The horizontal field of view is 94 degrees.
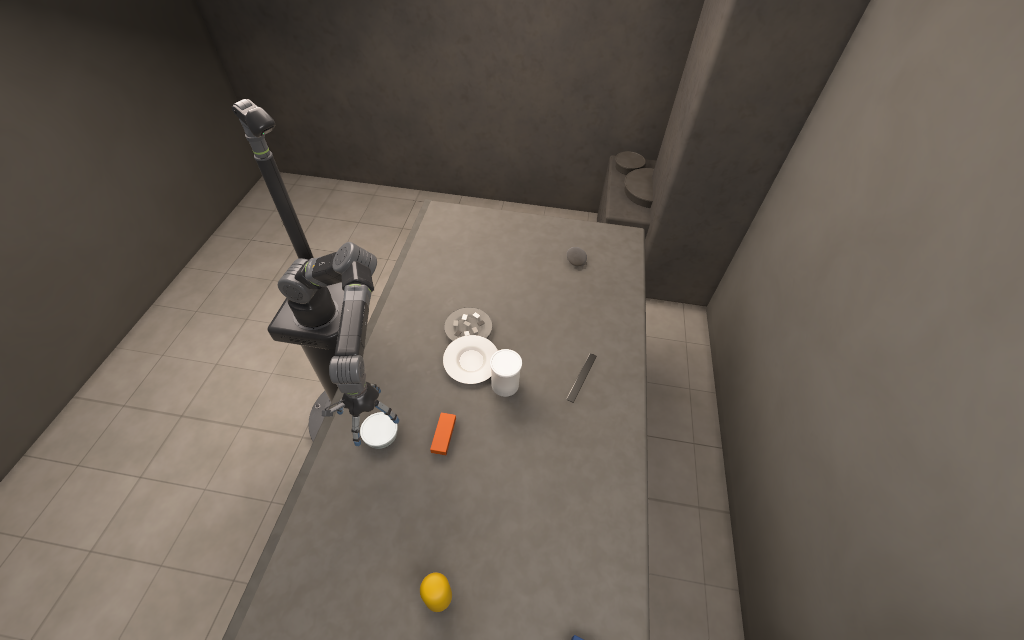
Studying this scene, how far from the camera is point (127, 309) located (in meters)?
2.693

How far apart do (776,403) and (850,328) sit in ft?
1.651

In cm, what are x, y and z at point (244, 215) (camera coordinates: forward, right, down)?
(339.0, -189.9, -74.2)

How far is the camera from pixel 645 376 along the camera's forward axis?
66.69 inches

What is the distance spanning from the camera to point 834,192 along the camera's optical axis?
1718mm

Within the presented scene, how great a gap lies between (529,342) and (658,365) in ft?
3.953

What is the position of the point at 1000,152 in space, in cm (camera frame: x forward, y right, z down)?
(106.9, 109.4, -37.5)

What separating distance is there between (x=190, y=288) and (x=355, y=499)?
2.290 metres

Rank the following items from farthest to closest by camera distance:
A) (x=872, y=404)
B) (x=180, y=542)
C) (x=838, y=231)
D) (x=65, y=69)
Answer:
(x=65, y=69)
(x=180, y=542)
(x=838, y=231)
(x=872, y=404)

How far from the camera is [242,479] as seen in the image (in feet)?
7.273

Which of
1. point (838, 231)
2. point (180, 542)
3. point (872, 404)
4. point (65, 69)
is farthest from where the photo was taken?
point (65, 69)

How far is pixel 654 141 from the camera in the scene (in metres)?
3.030

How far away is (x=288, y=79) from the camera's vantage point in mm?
3121

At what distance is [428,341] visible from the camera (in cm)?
175.9

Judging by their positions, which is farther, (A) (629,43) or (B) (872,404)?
(A) (629,43)

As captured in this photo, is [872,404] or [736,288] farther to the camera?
[736,288]

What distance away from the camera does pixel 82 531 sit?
6.746 feet

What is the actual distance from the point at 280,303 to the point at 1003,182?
3.096 m

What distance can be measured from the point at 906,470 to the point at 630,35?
240.1 cm

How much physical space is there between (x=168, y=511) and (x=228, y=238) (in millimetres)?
1836

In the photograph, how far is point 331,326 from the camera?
5.689 ft

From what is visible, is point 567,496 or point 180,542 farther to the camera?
point 180,542

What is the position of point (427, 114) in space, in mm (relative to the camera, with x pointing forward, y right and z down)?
(3147, -557, -1354)
